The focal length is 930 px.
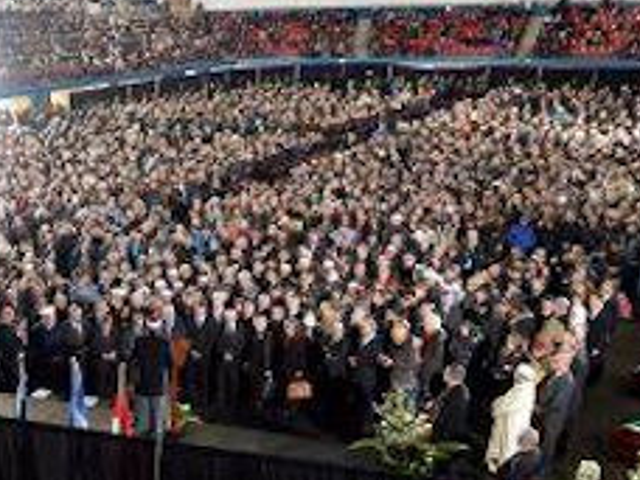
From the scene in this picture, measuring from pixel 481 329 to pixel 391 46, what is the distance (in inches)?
1248

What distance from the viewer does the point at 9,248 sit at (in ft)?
48.5

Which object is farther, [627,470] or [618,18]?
[618,18]

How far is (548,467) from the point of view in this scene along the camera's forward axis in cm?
1136

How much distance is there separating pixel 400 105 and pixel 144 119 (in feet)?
31.5

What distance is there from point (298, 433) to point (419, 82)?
96.4ft

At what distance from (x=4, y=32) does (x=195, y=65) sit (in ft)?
27.1

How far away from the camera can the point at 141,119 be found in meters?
28.9

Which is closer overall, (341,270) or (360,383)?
(360,383)

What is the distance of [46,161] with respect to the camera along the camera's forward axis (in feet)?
67.7

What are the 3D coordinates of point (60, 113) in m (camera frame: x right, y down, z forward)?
(-9.30, -4.61, 32.66)

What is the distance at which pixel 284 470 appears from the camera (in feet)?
24.3

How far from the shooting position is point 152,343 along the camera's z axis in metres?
11.3

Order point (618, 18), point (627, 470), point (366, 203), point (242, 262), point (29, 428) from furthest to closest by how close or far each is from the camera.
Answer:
point (618, 18)
point (366, 203)
point (242, 262)
point (627, 470)
point (29, 428)

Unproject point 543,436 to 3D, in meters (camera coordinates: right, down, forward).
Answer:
(2.43, 2.21, 10.93)

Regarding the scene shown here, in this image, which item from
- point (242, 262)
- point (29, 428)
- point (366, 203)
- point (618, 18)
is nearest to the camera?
point (29, 428)

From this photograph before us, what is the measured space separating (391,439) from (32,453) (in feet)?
12.9

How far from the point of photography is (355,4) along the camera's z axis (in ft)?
156

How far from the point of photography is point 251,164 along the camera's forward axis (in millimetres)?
23086

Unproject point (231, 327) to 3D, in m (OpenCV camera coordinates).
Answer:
(-1.17, 1.14, 12.23)

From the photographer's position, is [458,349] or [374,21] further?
[374,21]

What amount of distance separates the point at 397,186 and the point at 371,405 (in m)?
9.03

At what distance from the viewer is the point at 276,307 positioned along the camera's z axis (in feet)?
41.5
